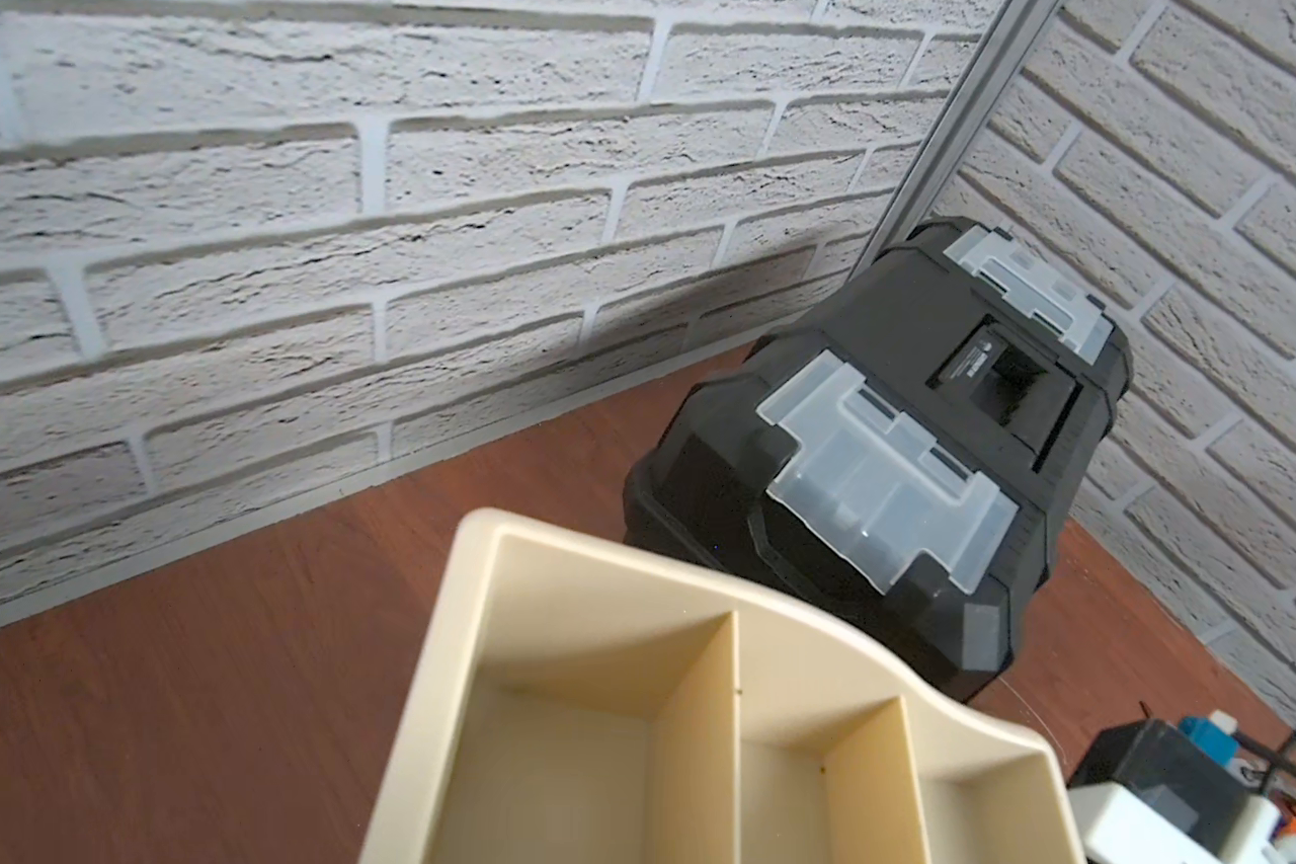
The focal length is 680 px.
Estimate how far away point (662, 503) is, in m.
0.369
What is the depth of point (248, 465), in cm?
40.3
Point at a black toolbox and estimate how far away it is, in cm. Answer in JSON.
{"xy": [868, 471], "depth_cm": 33.3}
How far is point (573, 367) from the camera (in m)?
0.551
